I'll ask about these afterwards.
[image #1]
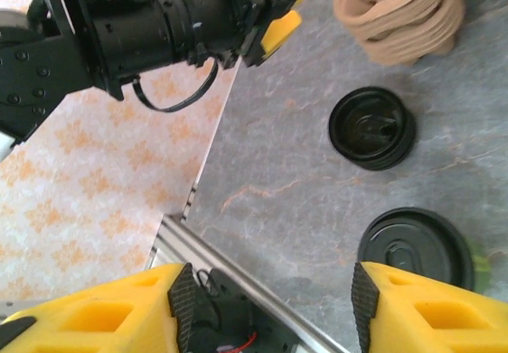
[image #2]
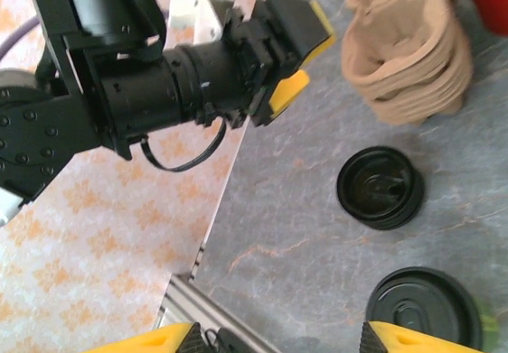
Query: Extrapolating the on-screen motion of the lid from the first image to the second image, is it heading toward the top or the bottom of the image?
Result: the bottom
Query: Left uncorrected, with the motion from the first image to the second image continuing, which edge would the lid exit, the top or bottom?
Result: bottom
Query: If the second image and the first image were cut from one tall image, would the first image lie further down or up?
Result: down
